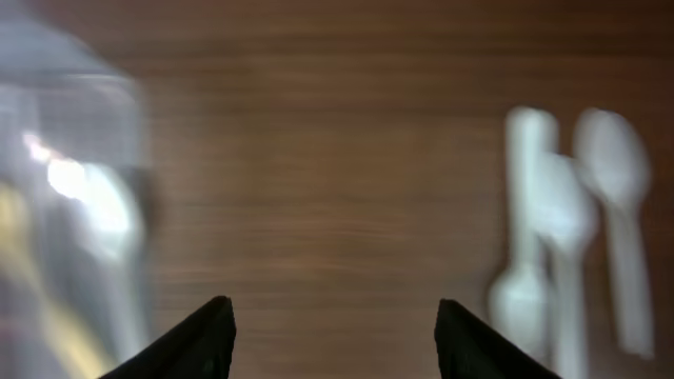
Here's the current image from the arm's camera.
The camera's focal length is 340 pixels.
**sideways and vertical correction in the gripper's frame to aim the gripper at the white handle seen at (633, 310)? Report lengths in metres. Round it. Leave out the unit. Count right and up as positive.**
+0.21, -0.11

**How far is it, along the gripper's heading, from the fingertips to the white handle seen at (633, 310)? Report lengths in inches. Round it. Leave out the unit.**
4

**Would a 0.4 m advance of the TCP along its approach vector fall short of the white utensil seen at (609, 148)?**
no

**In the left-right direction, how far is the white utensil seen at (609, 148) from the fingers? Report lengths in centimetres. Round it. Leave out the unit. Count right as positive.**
+19

